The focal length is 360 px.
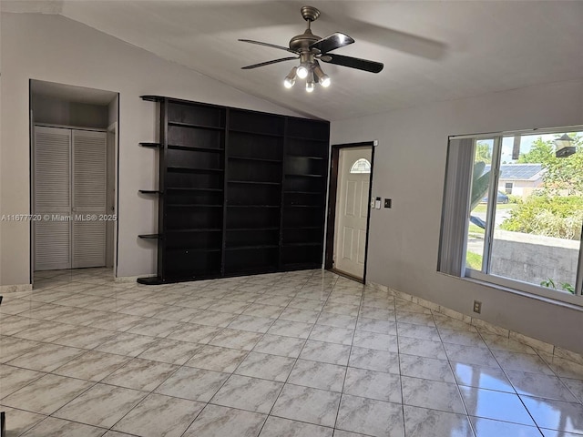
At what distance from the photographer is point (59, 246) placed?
533 cm

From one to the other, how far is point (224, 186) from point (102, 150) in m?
2.00

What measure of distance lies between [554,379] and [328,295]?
2.47 m

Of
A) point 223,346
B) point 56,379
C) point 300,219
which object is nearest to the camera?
point 56,379

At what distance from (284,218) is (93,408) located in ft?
13.1

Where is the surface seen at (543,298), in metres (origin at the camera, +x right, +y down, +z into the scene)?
(2.26, 0.72, 3.24)

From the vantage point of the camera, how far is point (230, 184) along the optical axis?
17.5 feet

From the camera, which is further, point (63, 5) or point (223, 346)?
point (63, 5)

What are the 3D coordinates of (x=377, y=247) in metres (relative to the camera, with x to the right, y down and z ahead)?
(1.19, 0.40, 5.00)

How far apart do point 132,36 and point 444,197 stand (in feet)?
13.5

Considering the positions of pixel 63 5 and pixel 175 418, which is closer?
pixel 175 418

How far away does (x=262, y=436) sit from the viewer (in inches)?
79.1

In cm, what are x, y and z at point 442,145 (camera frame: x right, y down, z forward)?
(171, -83, 410)

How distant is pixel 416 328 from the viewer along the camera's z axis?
3.67 m

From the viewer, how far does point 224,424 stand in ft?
6.88

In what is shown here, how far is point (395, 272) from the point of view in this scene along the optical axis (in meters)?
4.71

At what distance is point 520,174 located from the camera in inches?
137

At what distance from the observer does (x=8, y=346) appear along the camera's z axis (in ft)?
9.52

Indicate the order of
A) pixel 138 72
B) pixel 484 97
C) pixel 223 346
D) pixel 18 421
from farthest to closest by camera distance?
1. pixel 138 72
2. pixel 484 97
3. pixel 223 346
4. pixel 18 421

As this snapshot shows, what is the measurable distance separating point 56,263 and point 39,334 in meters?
2.58

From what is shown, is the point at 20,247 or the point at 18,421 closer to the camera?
the point at 18,421

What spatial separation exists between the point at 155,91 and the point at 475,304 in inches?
181

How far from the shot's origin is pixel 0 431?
1810 mm
